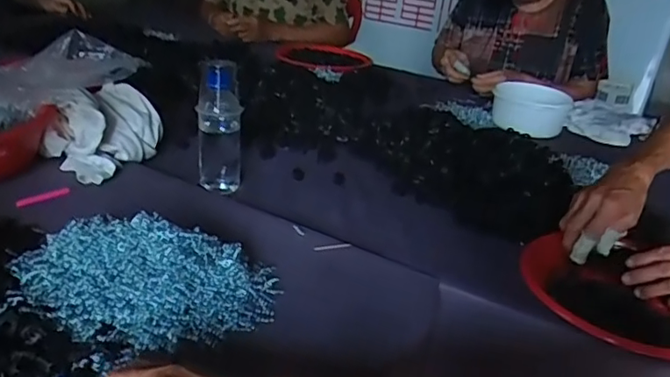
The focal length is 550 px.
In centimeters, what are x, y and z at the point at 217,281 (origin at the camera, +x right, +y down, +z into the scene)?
(-11.6, 9.2, 54.2)

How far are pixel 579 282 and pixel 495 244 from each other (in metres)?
0.126

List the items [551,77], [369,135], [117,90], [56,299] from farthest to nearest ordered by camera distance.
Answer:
[551,77], [369,135], [117,90], [56,299]

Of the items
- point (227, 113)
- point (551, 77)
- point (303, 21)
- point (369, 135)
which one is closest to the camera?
point (227, 113)

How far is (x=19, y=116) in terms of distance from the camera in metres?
0.665

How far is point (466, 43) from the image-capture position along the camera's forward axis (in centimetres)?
155.0

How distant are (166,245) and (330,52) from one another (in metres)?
1.151

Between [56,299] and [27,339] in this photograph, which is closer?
[27,339]

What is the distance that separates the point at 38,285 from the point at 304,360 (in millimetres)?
253

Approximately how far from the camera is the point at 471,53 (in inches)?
61.54

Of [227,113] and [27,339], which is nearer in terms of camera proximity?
[27,339]

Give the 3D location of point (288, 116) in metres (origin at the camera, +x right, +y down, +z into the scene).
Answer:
(-0.089, -0.140, 1.063)

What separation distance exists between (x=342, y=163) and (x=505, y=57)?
0.768 meters

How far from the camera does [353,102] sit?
1.184 metres

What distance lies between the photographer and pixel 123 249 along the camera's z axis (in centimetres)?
52.1

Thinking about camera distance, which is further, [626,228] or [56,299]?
[626,228]

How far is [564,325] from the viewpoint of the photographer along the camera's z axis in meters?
0.607

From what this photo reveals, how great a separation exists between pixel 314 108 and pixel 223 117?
13.85 inches

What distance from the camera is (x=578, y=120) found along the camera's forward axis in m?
1.216

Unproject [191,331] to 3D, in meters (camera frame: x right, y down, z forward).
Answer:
(-0.134, 0.134, 0.513)

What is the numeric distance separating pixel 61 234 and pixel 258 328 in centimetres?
21.1

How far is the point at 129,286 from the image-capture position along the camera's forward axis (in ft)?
1.674

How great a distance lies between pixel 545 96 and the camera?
1.180 metres
